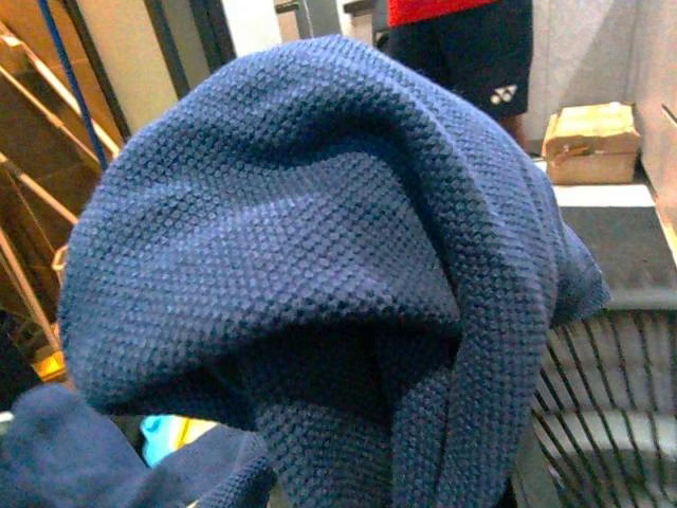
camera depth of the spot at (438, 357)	6.1 centimetres.
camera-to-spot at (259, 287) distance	5.5 centimetres.
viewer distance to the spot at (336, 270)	5.6 centimetres.
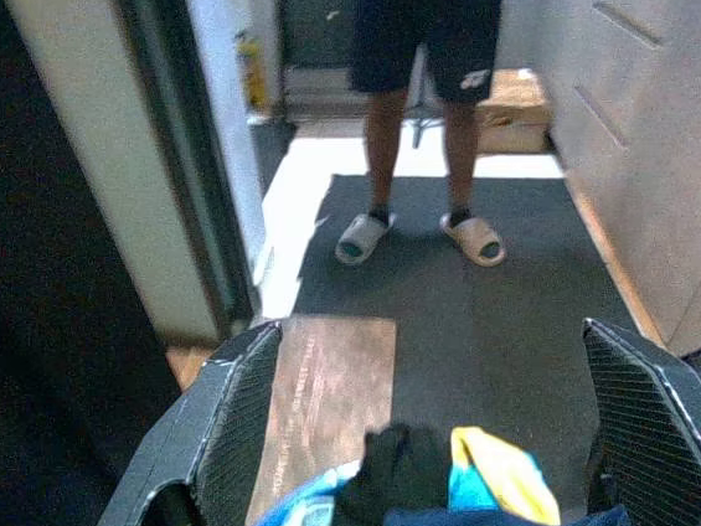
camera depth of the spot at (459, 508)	39.5 centimetres.
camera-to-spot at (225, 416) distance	7.9 centimetres.
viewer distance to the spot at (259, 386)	9.8 centimetres.
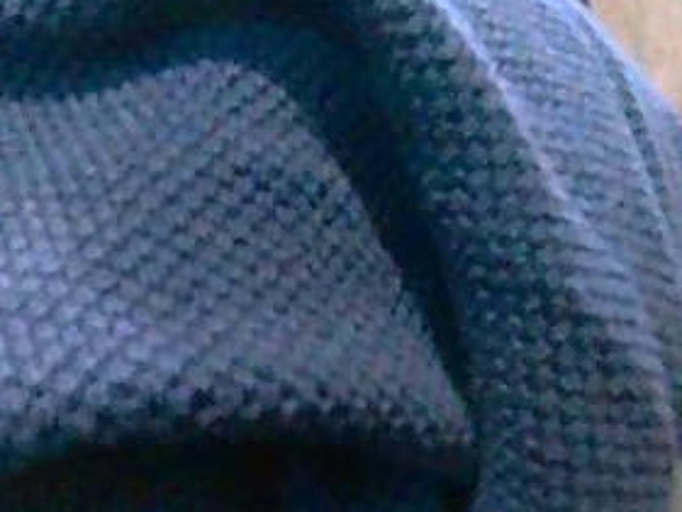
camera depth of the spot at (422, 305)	6.2 centimetres.
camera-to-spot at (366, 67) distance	6.1 centimetres.
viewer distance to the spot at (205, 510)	5.9 centimetres.
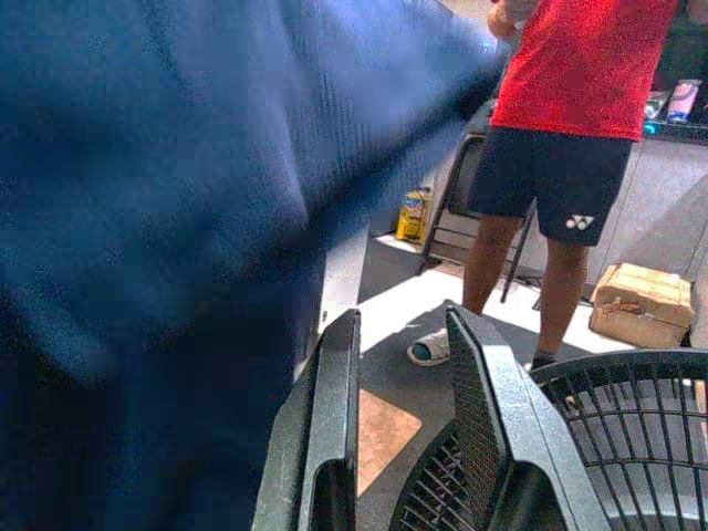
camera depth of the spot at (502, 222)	117.4 centimetres.
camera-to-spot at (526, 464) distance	6.6 centimetres.
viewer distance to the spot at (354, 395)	7.7 centimetres.
